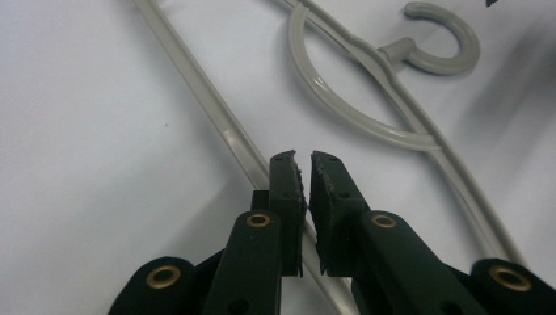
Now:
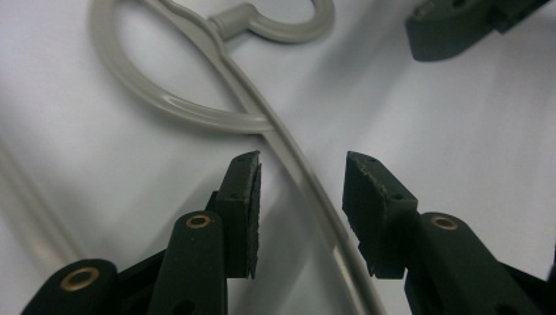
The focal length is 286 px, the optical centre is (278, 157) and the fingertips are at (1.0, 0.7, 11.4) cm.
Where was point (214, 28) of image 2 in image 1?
[385, 57]
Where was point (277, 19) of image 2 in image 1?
[430, 53]
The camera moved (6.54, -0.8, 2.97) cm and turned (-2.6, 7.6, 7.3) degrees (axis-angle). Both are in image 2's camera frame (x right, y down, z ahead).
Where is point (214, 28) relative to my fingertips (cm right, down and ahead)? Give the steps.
Same point in image 1: (385, 57)
Lens distortion: small
With the camera's turn undone = (385, 57) rotated by (2.6, -7.6, -7.3) degrees = (331, 36)
Disparity in x = 331 - 214 = 117 px
Pixels from centre = 331 - 278 = 53 px
Depth = (focal length * move right - pixels from centre * move ahead) / disparity = (286 * 6.54 - 53 * 2.97) / 117 = (1870.44 - 157.41) / 117 = 1713.03 / 117 = 14.6 cm
Right of the camera = (x - centre x) * depth / focal length = (214 - 278) * 14.6 / 286 = -3.3 cm
Down from the camera = (y - centre y) * depth / focal length = (28 - 157) * 14.6 / 286 = -6.6 cm
From the fingertips = (right, down, depth) - fingertips = (-3.3, -6.6, 14.6) - (1.0, 0.7, 11.4) = (-4.3, -7.3, 3.2) cm
Would the fingertips close on that exact spot? no
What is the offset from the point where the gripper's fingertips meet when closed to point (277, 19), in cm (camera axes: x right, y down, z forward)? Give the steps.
Same point in image 1: (430, 53)
Lens distortion: small
With the camera's turn undone = (430, 53) rotated by (2.6, -7.6, -7.3) degrees = (372, 29)
Disparity in x = 372 - 277 = 95 px
Pixels from centre = 372 - 278 = 94 px
Depth = (focal length * move right - pixels from centre * move ahead) / disparity = (286 * 6.54 - 94 * 2.97) / 95 = (1870.44 - 279.18) / 95 = 1591.26 / 95 = 16.8 cm
Right of the camera: about 0.0 cm
Down from the camera: about -8.2 cm
From the fingertips = (right, down, depth) - fingertips = (0.0, -8.2, 16.8) - (1.0, 0.7, 11.4) = (-1.0, -8.9, 5.4) cm
Would the fingertips close on that exact spot? no
